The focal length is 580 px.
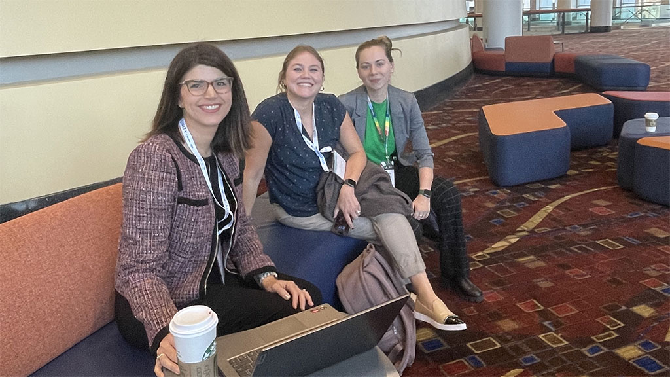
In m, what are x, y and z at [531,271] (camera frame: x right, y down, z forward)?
(1.06, 0.45, 3.11)

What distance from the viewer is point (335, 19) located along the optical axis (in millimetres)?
5367

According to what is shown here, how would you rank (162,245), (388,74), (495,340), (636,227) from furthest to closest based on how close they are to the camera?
(636,227) → (388,74) → (495,340) → (162,245)

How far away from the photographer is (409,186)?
2.97 m

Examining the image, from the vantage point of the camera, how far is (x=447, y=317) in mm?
2385

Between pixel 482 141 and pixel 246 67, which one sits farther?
pixel 482 141

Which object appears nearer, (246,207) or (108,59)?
(246,207)

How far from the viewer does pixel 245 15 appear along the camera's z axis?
13.5 ft

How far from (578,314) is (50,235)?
2.22m

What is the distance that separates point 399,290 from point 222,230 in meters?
0.88

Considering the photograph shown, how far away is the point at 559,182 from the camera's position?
457 cm

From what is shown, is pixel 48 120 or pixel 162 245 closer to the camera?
pixel 162 245

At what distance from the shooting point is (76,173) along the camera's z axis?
3051mm

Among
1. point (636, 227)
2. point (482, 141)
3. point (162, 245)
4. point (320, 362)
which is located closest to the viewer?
point (320, 362)

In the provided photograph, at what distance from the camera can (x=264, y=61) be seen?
436 centimetres

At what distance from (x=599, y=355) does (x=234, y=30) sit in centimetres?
303

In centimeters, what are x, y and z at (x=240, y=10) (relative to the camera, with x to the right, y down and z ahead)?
(-66, -125, 406)

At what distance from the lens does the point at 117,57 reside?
330 centimetres

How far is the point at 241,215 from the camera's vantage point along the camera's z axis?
213 centimetres

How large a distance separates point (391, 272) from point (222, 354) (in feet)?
3.48

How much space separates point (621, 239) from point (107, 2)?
321cm

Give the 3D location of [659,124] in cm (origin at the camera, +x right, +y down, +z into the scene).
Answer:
(250, -50, 446)

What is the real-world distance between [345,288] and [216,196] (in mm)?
752
